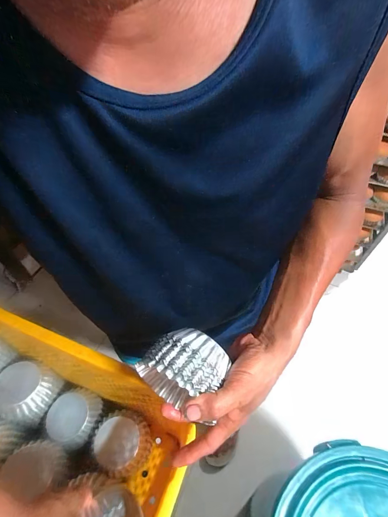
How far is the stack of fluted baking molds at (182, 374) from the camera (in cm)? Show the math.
Edges: (213, 339), (157, 395)
True size ≈ 9.2 cm
Size in pixels = sqrt((213 - 157)^2 + (395 - 339)^2) = 79 px
Focal length ≈ 270 px
Depth = focal length * true size / size in pixels = 270 * 9.2 / 79 = 31.4 cm
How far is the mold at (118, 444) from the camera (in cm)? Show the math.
Edges: (122, 410), (122, 477)
True size ≈ 12.1 cm
Size in pixels = 477 - 410 = 67 px
Depth = focal length * true size / size in pixels = 270 * 12.1 / 67 = 48.8 cm
